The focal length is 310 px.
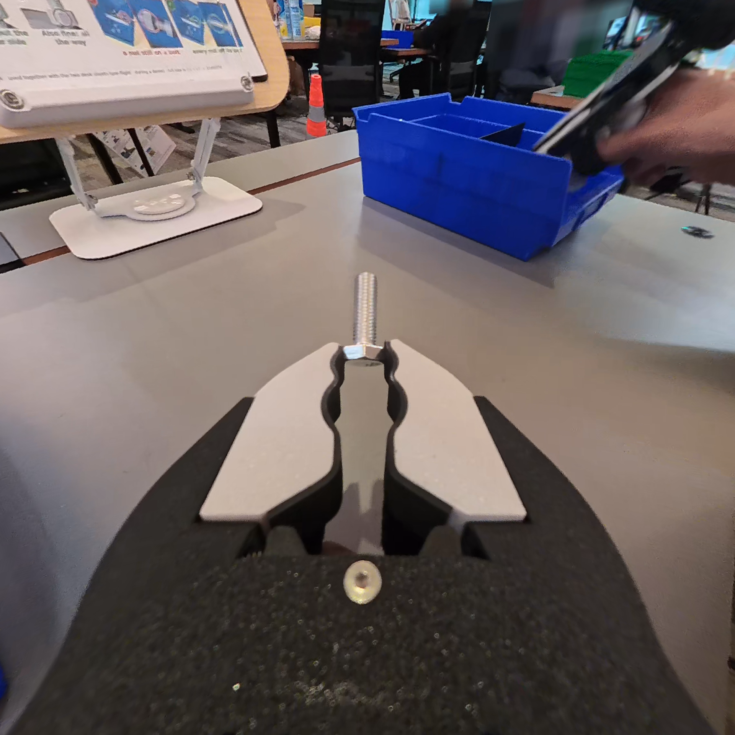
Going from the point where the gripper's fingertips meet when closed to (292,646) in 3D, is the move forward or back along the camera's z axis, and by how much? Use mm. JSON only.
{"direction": "back", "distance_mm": 101}

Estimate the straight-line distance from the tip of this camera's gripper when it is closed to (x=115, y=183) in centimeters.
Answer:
263.3

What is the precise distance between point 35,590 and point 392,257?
35.8 centimetres

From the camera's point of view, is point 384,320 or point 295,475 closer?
point 295,475

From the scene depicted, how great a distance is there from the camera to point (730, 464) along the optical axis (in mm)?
194

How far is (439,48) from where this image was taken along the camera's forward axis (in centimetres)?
273.7

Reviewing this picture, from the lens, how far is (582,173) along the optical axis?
1.023 ft

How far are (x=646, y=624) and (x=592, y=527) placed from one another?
1.5cm

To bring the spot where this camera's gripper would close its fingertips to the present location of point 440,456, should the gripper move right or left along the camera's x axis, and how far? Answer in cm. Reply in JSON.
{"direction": "right", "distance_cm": 1.9}

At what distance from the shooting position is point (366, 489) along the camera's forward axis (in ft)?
0.58

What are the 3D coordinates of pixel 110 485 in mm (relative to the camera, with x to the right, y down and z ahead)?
(-146, 67, 175)

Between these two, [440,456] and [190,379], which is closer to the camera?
[440,456]

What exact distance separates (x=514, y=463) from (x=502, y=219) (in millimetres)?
342

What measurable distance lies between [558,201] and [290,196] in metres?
0.35

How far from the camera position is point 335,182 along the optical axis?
505 mm

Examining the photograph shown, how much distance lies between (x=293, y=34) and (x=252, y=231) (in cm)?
279.6

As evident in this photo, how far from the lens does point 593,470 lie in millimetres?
189

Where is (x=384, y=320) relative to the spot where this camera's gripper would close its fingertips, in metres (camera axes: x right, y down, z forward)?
(0.017, -0.033, 0.135)

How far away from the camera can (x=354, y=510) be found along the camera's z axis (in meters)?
0.17

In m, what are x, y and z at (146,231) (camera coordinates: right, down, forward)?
(-0.263, -0.162, 0.368)

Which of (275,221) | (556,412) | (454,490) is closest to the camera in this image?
(454,490)

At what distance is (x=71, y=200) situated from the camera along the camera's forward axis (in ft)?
1.41

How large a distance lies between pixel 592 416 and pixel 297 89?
5834 millimetres

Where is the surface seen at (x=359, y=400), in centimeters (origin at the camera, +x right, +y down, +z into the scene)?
(-0.6, 2.3, 21.9)

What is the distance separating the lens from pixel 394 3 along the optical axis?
9.491ft

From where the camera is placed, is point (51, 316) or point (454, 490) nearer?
point (454, 490)

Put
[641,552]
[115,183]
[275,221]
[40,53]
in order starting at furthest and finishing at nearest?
[115,183] > [275,221] > [40,53] > [641,552]
